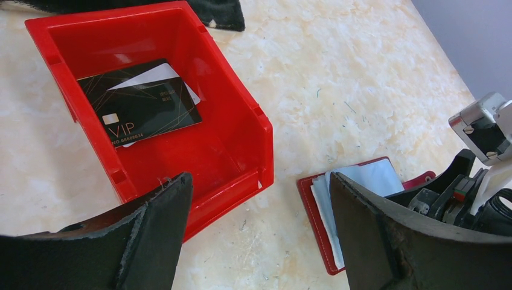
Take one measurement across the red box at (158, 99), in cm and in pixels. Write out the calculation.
Real size ≈ 12.0 cm
Endpoints: (89, 140), (226, 60)
Apparent size = √((226 - 89)² + (140 - 60)²) = 159 px
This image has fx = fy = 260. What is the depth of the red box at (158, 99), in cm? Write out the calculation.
Depth = focal length · real size / apparent size = 260 · 12.0 / 159 = 19.6 cm
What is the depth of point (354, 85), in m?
0.406
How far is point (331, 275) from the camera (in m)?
0.268
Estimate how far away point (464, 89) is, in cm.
55.0
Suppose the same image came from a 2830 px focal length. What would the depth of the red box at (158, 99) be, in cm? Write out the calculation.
Depth = focal length · real size / apparent size = 2830 · 12.0 / 159 = 213.6 cm
